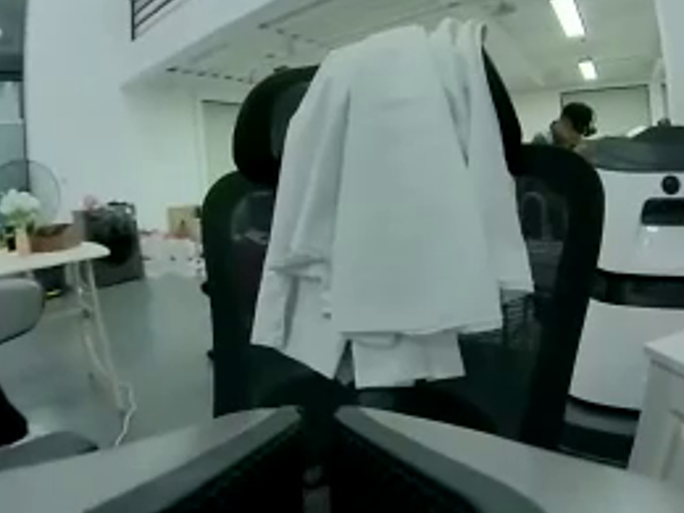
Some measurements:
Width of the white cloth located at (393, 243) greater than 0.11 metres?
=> yes
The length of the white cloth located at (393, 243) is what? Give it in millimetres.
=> 397 millimetres
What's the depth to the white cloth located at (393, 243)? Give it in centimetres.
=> 38.9 centimetres
